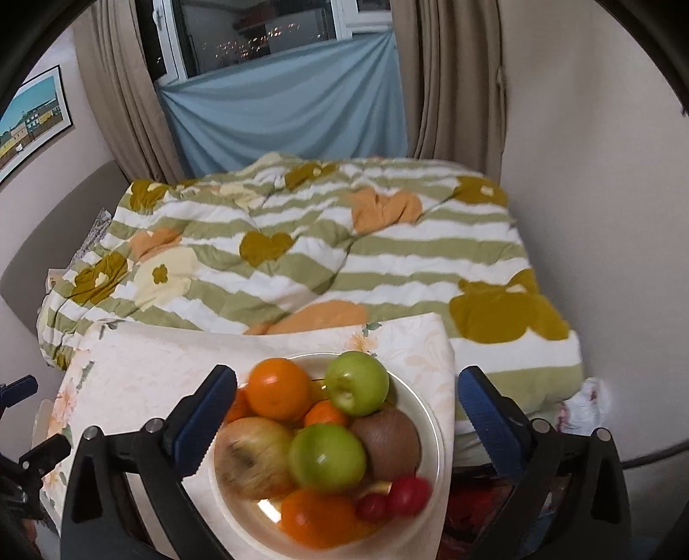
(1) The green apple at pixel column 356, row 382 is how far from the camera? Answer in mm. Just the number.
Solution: 186
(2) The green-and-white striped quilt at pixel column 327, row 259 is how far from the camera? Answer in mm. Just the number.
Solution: 615
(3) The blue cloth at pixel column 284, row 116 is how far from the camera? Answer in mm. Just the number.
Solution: 1117
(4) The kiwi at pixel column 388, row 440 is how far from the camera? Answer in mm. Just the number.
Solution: 172
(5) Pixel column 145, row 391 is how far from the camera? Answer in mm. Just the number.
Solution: 262
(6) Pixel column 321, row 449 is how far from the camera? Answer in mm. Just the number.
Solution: 148
